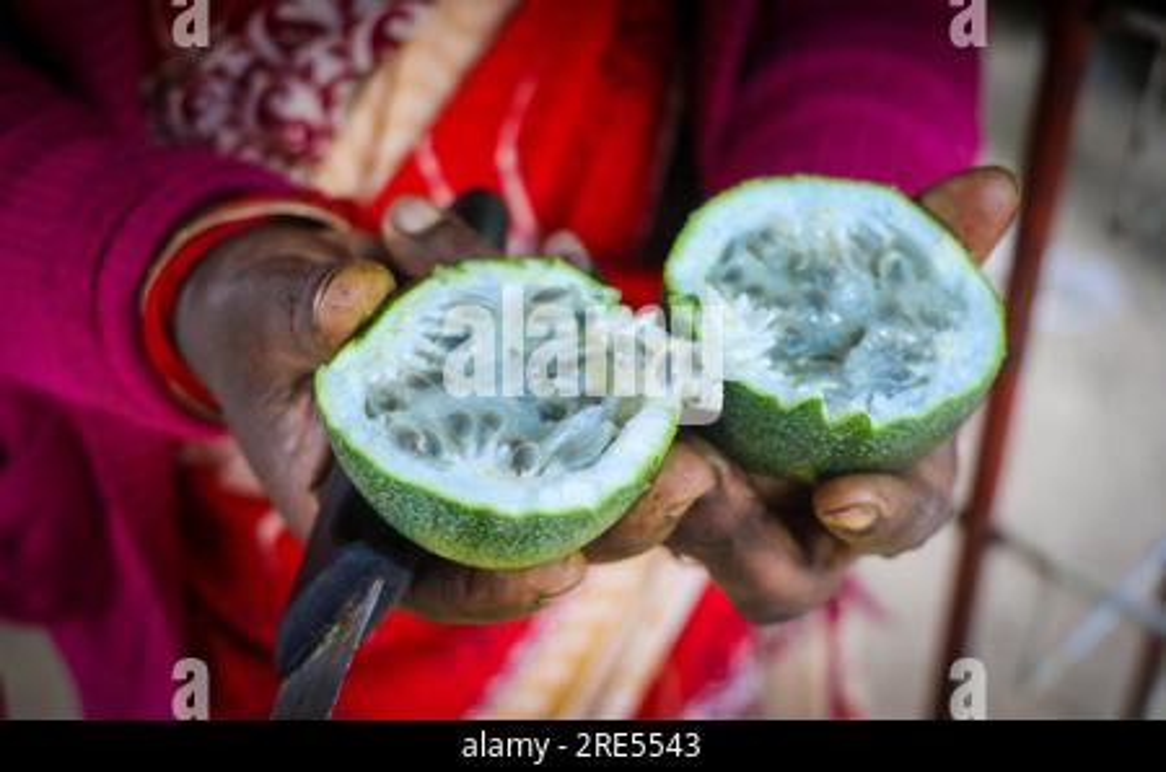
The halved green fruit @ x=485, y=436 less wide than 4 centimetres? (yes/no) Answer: No.
